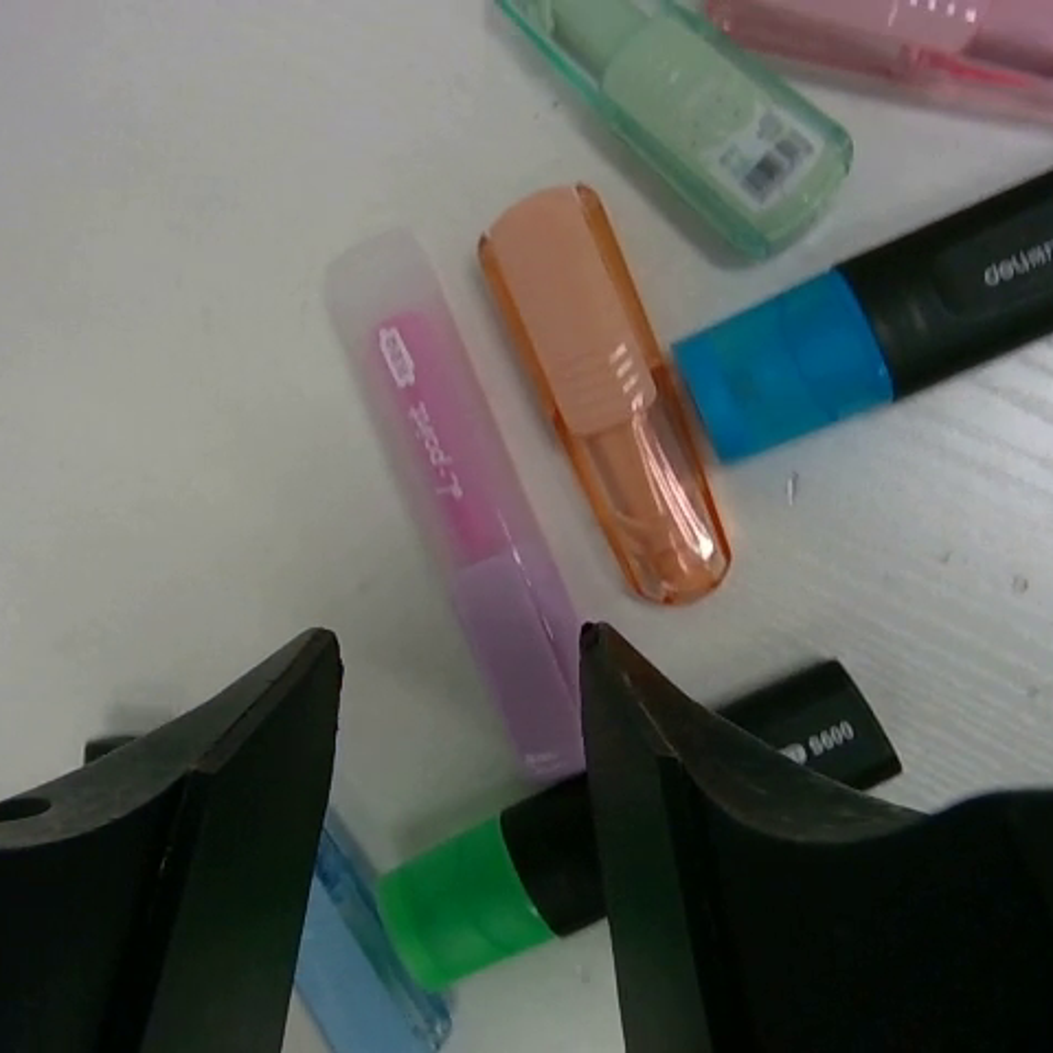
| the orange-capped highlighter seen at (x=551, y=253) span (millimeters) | 85 |
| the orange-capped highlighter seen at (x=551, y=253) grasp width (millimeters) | 24 |
